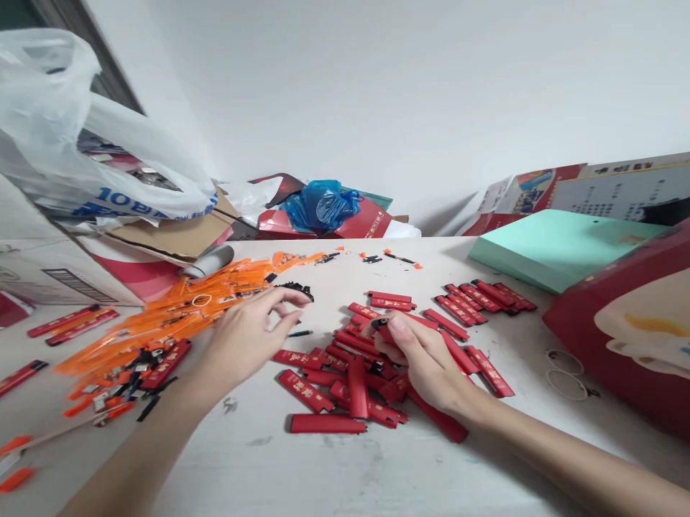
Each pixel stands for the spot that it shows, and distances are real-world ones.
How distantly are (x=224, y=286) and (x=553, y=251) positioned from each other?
62.6cm

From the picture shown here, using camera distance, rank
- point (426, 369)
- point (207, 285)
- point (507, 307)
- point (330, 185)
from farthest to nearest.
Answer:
point (330, 185)
point (207, 285)
point (507, 307)
point (426, 369)

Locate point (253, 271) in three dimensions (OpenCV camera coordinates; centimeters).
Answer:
(-18.7, 3.5, 46.4)

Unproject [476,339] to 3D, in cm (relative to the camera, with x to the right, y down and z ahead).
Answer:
(19.6, 16.0, 34.0)

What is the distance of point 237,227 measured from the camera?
85.8 centimetres

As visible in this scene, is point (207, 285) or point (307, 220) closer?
point (207, 285)

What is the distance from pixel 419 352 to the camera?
20.2 centimetres

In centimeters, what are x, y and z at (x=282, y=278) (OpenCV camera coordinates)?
(-12.5, 5.2, 45.7)

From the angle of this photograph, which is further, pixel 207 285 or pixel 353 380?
pixel 207 285

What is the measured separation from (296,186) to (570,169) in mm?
872

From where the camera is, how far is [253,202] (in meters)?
0.767

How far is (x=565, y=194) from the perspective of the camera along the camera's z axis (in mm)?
634

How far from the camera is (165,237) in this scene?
36.0cm

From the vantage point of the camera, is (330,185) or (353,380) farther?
(330,185)

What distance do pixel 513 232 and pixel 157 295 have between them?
703 mm

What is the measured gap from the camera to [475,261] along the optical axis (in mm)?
514

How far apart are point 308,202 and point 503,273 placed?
0.638 metres

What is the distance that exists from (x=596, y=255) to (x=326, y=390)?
550 mm

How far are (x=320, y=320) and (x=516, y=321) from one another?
319 millimetres

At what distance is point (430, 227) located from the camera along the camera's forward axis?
121.9 cm

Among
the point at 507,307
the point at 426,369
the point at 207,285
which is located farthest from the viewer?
the point at 207,285

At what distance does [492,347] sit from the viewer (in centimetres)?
33.1

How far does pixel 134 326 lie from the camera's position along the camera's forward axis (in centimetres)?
35.0
